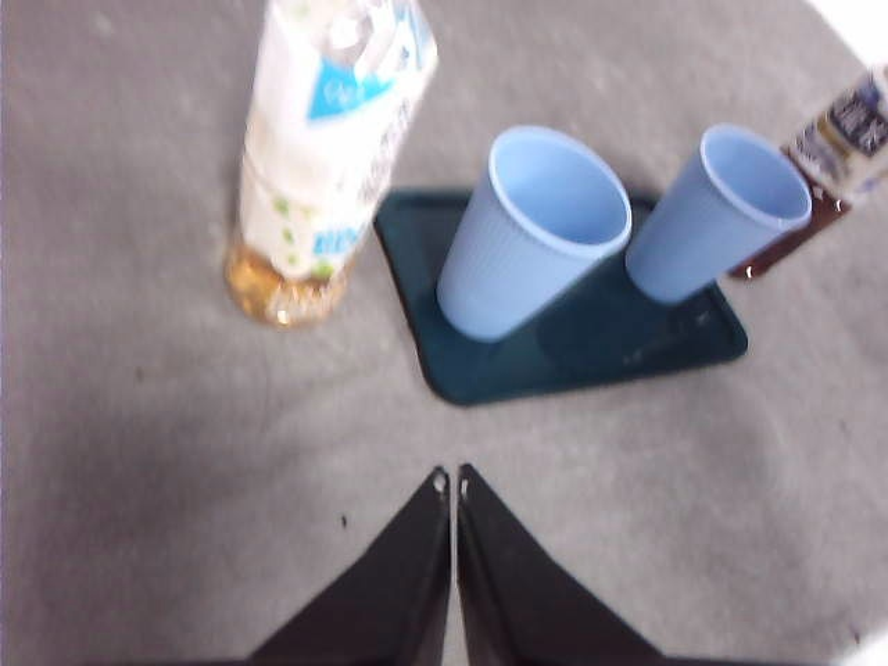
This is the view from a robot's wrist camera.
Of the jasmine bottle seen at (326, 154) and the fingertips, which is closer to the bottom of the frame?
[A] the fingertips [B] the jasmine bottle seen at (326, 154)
[A] the fingertips
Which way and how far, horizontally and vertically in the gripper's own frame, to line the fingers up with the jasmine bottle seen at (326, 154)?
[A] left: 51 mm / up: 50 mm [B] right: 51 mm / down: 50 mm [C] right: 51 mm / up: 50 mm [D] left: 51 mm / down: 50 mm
[A] left: 51 mm / up: 50 mm
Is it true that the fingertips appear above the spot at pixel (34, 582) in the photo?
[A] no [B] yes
[B] yes
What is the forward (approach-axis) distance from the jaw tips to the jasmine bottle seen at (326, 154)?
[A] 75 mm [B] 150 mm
[B] 150 mm
